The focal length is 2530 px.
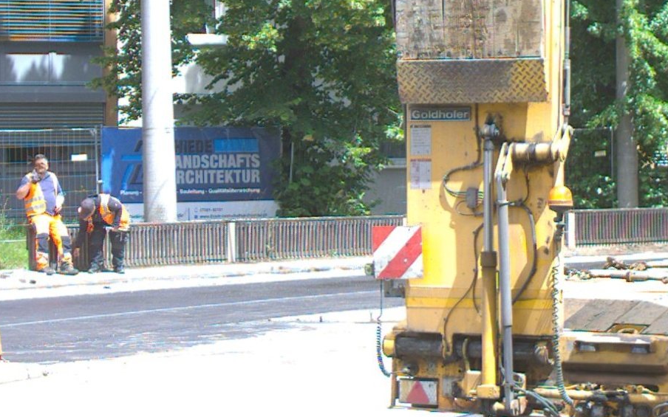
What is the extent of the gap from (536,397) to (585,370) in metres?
0.29

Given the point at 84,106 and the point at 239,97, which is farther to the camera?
the point at 84,106

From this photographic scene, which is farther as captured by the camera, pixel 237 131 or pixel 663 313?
pixel 237 131

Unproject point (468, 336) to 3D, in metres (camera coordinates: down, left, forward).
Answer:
(0.66, -0.70, 13.21)

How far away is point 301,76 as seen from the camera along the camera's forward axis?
4337 centimetres

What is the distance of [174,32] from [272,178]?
7.41 m

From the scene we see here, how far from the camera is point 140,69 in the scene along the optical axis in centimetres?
4435

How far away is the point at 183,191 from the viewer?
1408 inches

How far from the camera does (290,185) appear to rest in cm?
4298

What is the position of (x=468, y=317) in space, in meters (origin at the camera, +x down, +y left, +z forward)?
(0.57, -0.70, 13.33)

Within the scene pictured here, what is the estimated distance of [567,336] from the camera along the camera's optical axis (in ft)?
43.0

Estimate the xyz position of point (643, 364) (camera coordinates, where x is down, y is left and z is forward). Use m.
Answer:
(0.79, -1.57, 12.99)

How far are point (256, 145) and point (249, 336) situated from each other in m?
19.6

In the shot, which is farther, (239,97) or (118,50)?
(118,50)

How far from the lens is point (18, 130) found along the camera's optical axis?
4980cm

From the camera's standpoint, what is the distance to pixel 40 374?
59.0 ft

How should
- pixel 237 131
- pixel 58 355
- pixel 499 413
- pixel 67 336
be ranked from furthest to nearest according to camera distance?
1. pixel 237 131
2. pixel 67 336
3. pixel 58 355
4. pixel 499 413

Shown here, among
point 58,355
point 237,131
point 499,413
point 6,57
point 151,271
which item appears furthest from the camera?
point 6,57

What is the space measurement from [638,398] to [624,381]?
12 centimetres

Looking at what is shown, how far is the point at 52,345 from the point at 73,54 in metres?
28.8

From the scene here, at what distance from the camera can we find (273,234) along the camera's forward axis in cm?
3639

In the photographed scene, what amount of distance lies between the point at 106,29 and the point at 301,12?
777 centimetres

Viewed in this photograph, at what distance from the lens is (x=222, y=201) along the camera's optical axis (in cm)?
4238
